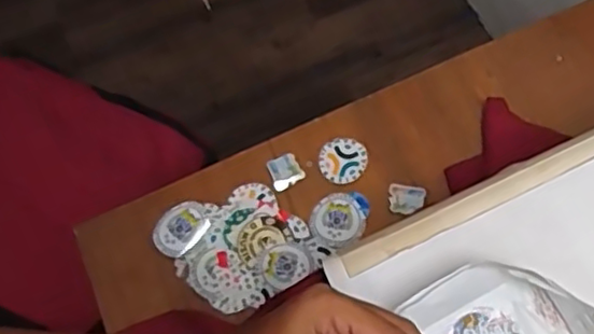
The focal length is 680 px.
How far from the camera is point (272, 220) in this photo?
0.782 metres

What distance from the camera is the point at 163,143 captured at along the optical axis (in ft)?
3.448

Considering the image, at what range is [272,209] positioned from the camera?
79.4cm

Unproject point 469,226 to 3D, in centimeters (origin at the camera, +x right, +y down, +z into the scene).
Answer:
(15.3, 5.3, 59.6)

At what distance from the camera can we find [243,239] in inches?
30.56

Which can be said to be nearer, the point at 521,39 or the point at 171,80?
the point at 521,39

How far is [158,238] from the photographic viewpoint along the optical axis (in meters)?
0.776

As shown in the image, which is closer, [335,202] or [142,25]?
[335,202]

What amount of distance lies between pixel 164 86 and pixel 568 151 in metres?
1.344

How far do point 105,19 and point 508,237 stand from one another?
155.5cm

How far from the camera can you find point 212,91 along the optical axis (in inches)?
71.42

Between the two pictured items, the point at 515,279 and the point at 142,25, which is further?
the point at 142,25

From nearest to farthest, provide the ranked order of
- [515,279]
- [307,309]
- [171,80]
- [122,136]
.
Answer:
1. [307,309]
2. [515,279]
3. [122,136]
4. [171,80]

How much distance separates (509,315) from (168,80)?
1.398 metres

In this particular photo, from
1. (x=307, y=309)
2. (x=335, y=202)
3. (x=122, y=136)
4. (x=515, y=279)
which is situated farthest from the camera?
(x=122, y=136)

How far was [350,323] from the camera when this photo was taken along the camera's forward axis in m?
0.384

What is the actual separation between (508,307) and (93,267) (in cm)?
46.1

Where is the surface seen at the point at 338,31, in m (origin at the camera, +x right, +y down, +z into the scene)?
(0.113, -0.369, 1.830)

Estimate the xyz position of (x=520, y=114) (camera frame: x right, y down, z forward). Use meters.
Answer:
(0.273, -0.064, 0.812)

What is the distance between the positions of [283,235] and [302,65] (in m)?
1.107

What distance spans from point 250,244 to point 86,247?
18.4 cm

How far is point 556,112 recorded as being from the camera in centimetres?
82.1

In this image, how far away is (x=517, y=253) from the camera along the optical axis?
1.930 ft
